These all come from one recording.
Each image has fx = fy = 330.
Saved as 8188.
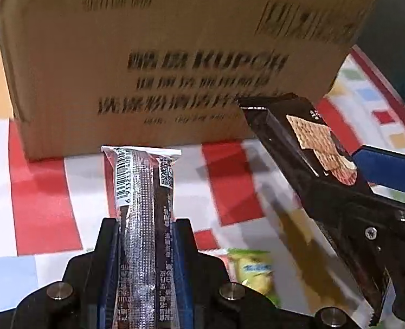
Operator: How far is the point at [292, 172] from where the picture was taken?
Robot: around 15.0cm
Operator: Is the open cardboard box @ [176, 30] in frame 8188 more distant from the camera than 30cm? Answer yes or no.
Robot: no
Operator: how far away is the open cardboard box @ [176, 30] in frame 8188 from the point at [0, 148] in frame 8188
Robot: around 16.0cm
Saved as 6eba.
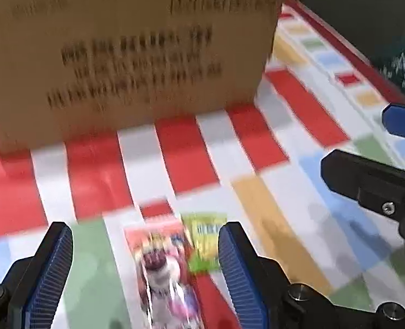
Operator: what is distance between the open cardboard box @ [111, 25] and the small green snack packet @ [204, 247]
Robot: around 15.4cm
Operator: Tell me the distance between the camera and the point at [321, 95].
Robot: around 34.8cm
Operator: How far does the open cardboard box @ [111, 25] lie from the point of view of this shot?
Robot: around 18.6cm
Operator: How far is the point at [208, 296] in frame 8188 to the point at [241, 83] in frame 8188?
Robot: around 16.4cm
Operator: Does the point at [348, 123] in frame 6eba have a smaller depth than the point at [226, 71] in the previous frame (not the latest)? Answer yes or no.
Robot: no
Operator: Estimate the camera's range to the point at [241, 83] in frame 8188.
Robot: around 21.6cm
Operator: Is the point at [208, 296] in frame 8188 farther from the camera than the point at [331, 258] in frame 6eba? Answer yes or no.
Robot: no
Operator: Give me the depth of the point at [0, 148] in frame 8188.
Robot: around 21.8cm
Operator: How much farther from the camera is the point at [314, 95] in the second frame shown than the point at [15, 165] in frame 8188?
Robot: 13.3cm
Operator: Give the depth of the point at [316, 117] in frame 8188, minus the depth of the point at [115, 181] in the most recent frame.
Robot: -6.8cm
